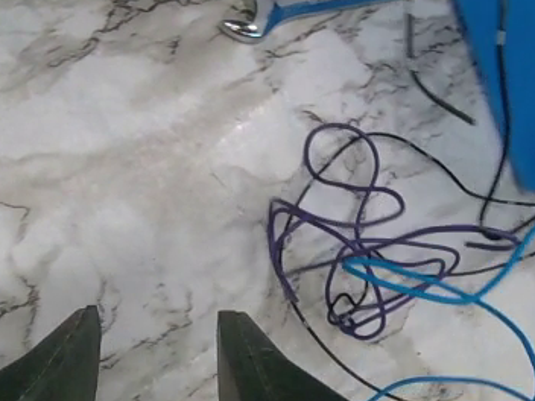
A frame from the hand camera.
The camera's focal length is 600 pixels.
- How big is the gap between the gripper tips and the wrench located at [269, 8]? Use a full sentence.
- The separation between the fingertips and the wrench located at [269, 8] measures 149 mm.
